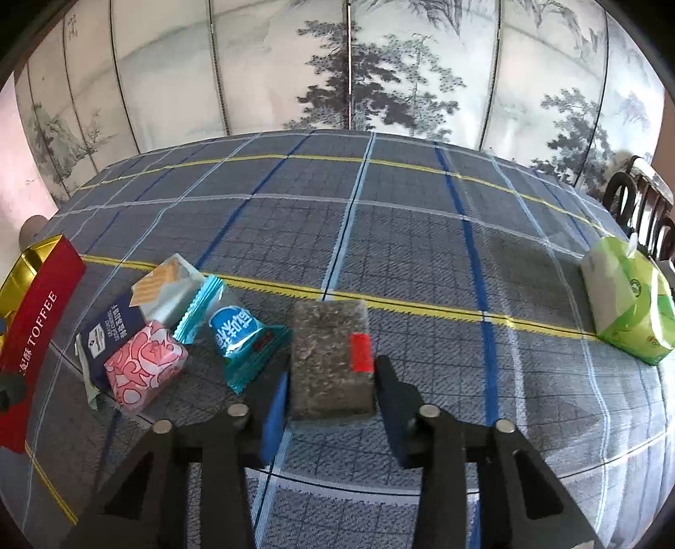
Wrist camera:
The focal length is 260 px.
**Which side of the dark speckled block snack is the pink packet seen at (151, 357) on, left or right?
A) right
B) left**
B)

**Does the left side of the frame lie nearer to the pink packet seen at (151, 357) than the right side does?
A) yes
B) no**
A)

